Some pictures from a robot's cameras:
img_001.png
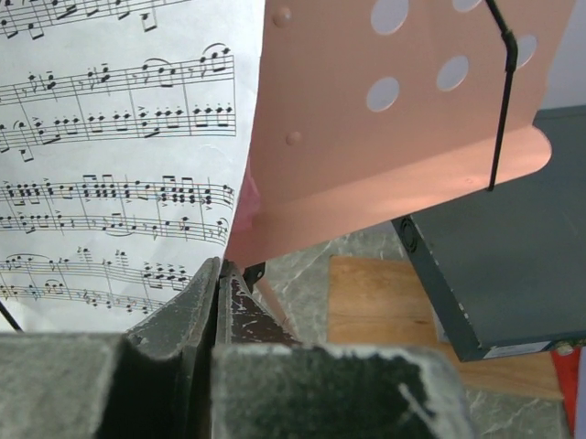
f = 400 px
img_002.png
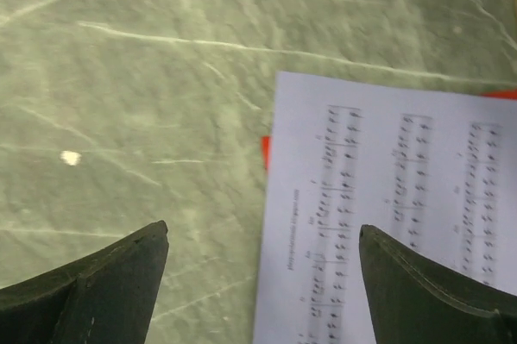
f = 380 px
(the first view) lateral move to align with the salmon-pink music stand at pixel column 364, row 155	right by 3.2 inches
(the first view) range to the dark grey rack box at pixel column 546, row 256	13.9 inches
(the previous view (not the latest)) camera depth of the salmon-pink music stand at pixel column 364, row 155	9.3 inches
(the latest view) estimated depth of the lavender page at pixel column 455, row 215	10.3 inches
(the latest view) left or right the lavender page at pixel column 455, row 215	right
